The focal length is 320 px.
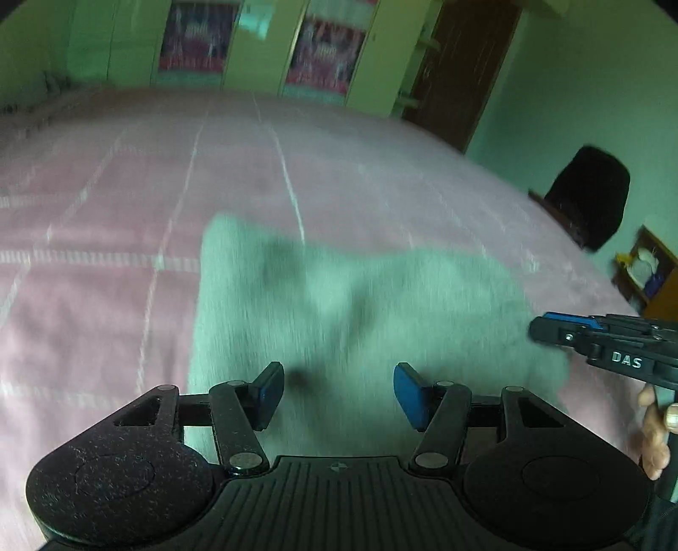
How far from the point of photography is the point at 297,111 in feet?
2.997

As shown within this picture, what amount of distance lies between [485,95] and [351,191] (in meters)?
2.910

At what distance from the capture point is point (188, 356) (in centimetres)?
21.0

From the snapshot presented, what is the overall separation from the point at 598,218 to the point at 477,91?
1622 mm

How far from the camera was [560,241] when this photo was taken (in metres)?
0.711

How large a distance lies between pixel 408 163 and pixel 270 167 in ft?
1.302

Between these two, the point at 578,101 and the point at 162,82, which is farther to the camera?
the point at 578,101

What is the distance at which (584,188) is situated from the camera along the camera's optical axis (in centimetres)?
168.0

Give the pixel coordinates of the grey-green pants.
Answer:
[352,314]

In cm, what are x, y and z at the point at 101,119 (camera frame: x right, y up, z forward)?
(-61.3, 44.0, 55.0)

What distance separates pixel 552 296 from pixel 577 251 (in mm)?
424

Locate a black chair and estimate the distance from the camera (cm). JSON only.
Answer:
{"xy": [590, 194], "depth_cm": 165.5}

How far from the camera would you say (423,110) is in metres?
2.415

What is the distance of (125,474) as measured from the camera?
1.86 inches

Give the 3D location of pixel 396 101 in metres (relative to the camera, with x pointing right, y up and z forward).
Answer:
(0.417, 1.427, 2.058)

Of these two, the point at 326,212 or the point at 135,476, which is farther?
the point at 326,212

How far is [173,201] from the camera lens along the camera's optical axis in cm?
36.1

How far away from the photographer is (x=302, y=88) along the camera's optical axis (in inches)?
65.23

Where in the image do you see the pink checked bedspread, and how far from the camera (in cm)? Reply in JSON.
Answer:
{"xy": [106, 237], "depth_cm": 27.4}

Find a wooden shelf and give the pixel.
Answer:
(665, 300)
